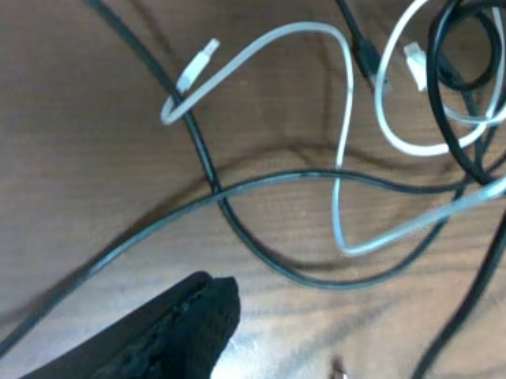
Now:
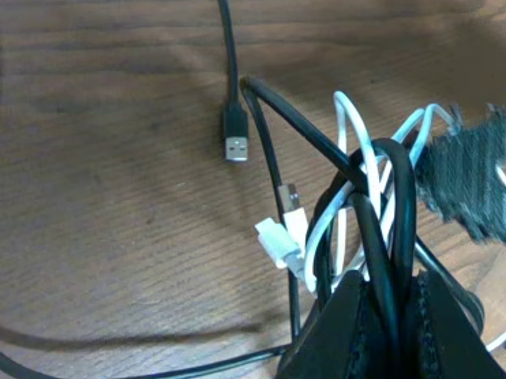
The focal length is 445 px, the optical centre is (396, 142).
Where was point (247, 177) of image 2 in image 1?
[309, 97]
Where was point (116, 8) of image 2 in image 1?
out of view
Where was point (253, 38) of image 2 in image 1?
out of view
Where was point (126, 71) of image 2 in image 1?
out of view
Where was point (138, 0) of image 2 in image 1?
out of view
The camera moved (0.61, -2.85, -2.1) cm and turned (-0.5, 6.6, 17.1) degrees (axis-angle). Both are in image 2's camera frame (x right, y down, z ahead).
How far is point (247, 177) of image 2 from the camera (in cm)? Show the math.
Match in image 1: (309, 97)
Lens distortion: small
Corrected for the turn = (309, 97) rotated by (0.5, -6.6, -17.1) degrees = (245, 128)
Shift in y = 128 - 177 = -49 px
Pixels from centre = 128 - 142 = -14 px
Depth = (focal length × move down - pixels from centre × move ahead) / shift = (445 × (-2.85) - (-14) × (-2.1)) / (-49) = (-1268.25 - 29.4) / (-49) = -1297.65 / (-49) = 26.5 cm
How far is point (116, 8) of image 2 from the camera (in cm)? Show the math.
Match in image 1: out of view, so can't triangulate
Depth by eye ≈ 25.3 cm
